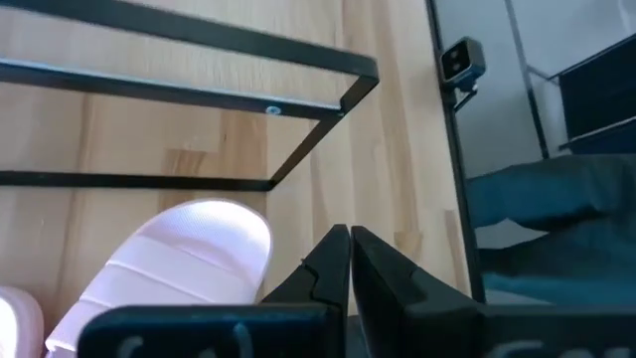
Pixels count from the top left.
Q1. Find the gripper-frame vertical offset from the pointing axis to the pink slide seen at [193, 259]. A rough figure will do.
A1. 8 cm down

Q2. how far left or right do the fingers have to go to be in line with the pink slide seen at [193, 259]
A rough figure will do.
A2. 11 cm to the left

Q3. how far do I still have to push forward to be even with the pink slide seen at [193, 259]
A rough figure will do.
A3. approximately 11 cm

